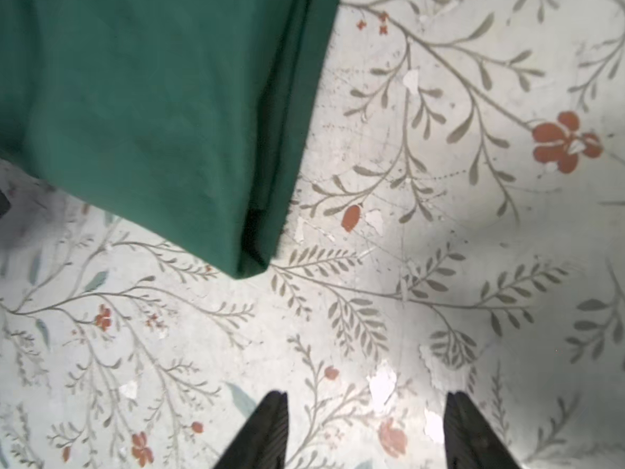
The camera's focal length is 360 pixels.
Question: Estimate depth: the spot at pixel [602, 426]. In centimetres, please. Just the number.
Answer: 9.8

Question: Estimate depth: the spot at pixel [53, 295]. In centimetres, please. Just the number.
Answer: 27.5

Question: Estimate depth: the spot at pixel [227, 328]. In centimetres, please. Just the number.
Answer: 18.4

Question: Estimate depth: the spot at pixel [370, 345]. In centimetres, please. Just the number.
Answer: 14.1

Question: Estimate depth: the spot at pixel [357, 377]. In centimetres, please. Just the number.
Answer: 14.5

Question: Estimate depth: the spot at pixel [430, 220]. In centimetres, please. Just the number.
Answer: 12.7

